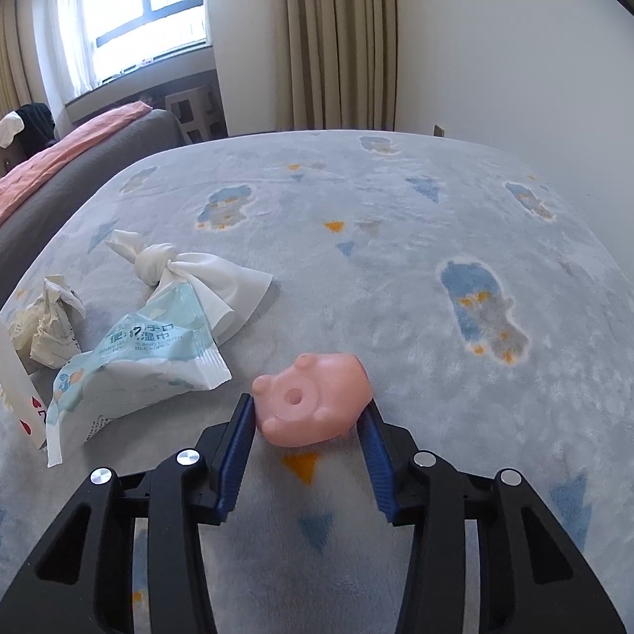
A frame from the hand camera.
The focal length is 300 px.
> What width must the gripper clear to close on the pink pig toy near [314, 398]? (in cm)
about 4.3 cm
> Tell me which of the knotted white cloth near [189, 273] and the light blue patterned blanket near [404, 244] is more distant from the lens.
the light blue patterned blanket
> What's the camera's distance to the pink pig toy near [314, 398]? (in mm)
about 103 mm
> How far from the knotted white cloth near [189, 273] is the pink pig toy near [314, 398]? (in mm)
about 115 mm
